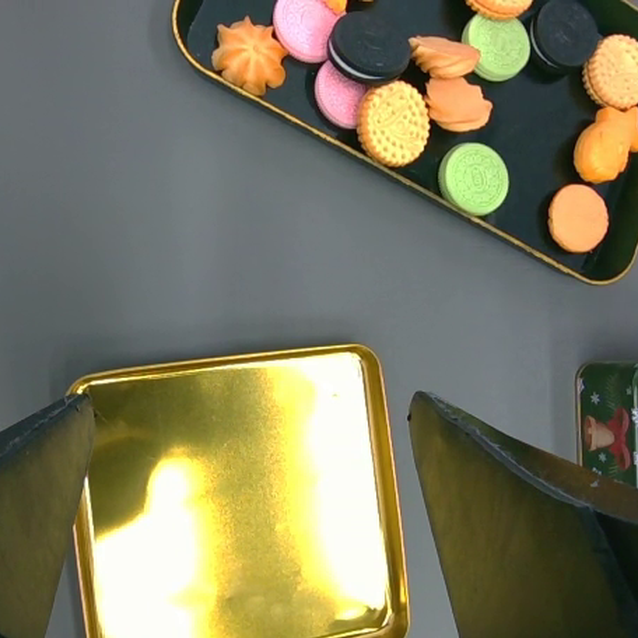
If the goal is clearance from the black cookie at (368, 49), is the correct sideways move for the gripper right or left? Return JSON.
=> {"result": "left"}
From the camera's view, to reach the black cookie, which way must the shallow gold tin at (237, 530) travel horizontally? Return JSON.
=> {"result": "right"}
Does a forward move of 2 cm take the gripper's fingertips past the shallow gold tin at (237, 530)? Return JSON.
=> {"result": false}
